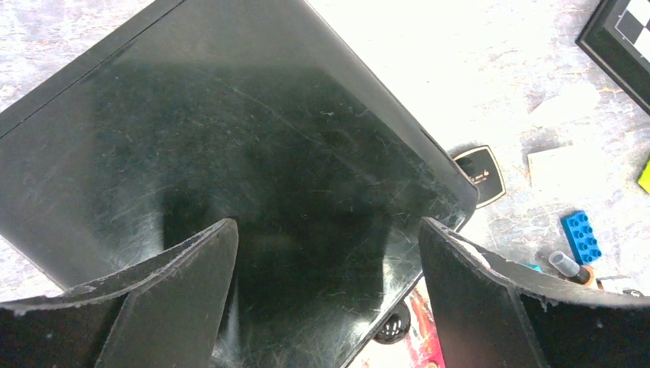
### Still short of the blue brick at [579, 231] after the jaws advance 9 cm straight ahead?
yes

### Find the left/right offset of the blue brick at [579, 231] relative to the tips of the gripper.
0.314 m right

